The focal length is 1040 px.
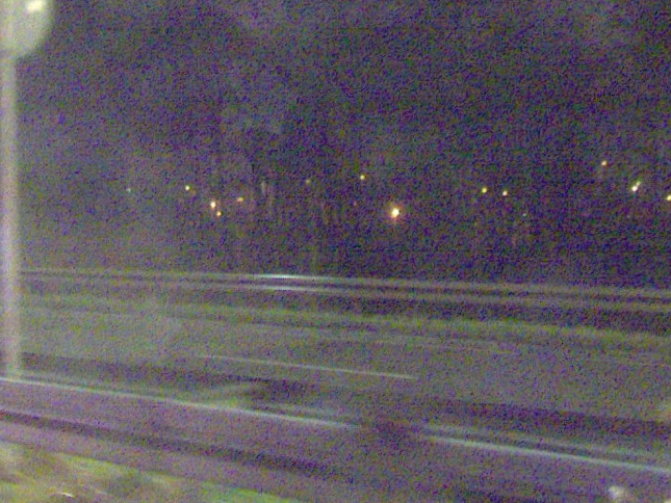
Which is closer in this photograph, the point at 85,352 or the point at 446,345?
the point at 85,352

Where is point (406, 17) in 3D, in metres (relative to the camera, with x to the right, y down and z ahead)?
(2.25, -7.38, 33.79)

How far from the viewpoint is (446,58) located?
113 ft

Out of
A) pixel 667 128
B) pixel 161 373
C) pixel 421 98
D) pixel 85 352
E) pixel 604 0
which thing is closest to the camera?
pixel 161 373

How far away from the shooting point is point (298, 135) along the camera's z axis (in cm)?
4653

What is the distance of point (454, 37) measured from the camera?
117 feet

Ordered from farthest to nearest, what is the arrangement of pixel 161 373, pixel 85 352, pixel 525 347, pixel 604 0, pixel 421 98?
pixel 421 98 → pixel 604 0 → pixel 525 347 → pixel 85 352 → pixel 161 373

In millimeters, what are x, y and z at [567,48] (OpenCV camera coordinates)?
(6835, -5885, 31678)

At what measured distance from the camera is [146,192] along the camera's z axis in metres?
62.1

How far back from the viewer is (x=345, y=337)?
50.8 feet

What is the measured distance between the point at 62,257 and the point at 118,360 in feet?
48.4

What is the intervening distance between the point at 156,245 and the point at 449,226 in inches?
370

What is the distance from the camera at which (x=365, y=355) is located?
1286 cm

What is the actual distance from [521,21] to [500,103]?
3147mm

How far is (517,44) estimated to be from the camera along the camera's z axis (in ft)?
104

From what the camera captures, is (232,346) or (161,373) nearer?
(161,373)

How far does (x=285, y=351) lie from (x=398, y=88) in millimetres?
21570

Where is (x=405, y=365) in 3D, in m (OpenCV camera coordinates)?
(0.76, 1.24, 11.96)

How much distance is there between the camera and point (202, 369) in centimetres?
1082

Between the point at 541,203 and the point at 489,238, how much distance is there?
11.8 feet

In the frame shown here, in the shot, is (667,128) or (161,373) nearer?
(161,373)

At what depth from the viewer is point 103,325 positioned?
56.2 ft

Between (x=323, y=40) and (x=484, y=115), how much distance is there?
33310 mm
